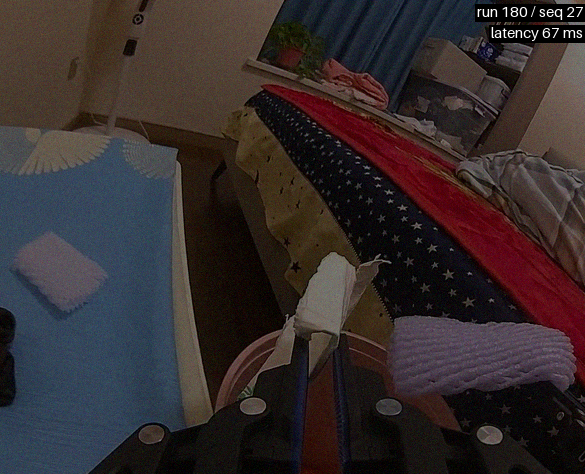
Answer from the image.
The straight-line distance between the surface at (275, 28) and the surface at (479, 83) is 171.1 cm.
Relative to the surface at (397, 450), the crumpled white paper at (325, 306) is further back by 6.2 cm.
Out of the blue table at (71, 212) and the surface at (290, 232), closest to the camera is the blue table at (71, 212).
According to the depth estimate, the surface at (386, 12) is 197.5 cm from the camera.
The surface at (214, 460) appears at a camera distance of 5.4 cm.
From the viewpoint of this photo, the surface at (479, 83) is 216.0 cm away.
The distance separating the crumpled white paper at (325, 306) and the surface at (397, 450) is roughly 6.6 cm.
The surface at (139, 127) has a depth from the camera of 139.1 cm.
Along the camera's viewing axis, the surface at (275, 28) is 156.6 cm out.
